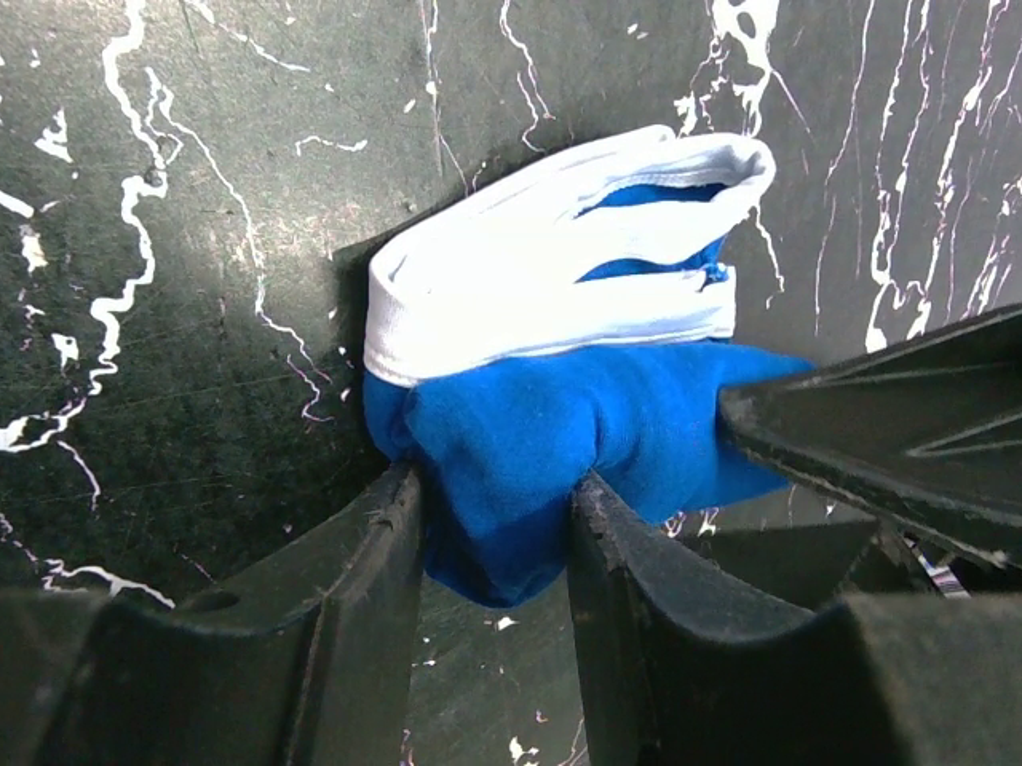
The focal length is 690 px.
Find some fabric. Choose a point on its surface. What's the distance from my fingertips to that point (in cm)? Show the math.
Where the fingertips would meet: at (490, 472), depth ≈ 14.9 cm
Fabric: at (550, 374), depth ≈ 13.4 cm
Forward = object depth − fingertip depth = 13.4 − 14.9 = -1.5 cm
Right of the fingertips ≈ 1.2 cm
Down from the fingertips ≈ -2.1 cm
Straight-line distance = √(forward² + right² + down²) = √((-1.5)² + 1.2² + (-2.1)²) = 2.8 cm
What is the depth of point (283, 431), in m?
0.130
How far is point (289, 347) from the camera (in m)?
0.125
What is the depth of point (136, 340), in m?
0.108
